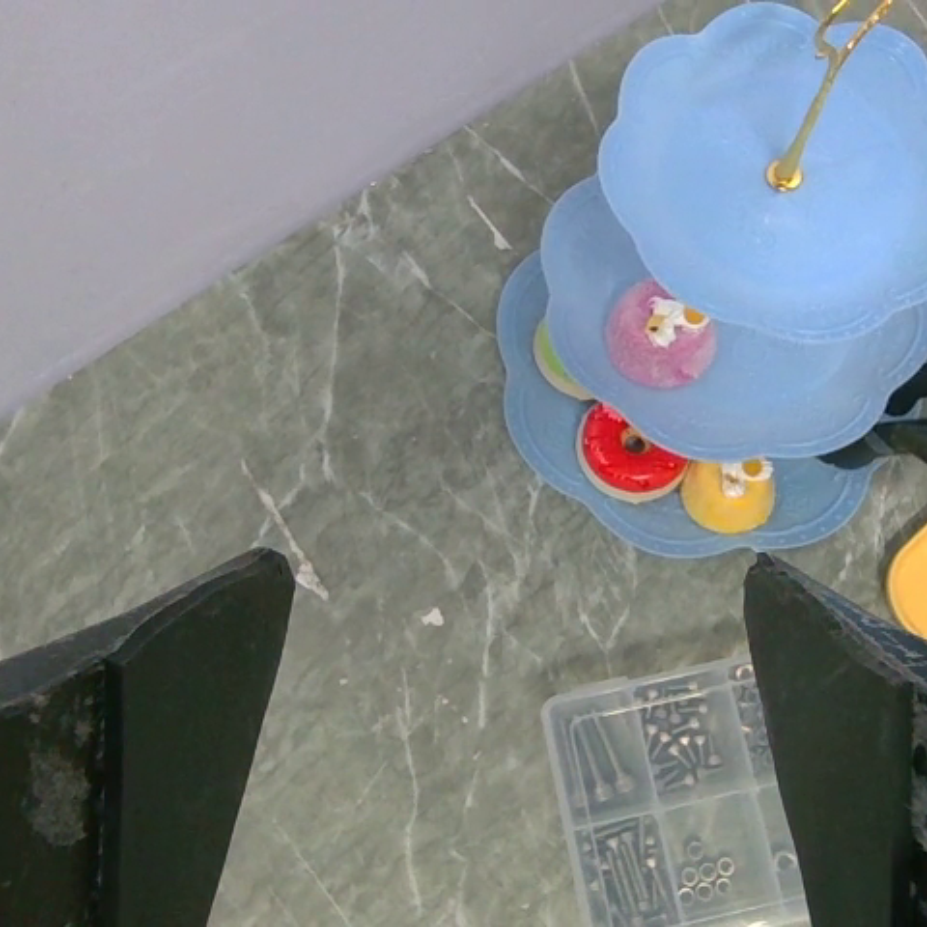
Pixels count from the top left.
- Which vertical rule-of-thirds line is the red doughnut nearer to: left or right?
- Right
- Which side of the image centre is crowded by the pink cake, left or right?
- Right
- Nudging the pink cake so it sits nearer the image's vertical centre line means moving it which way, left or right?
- Left
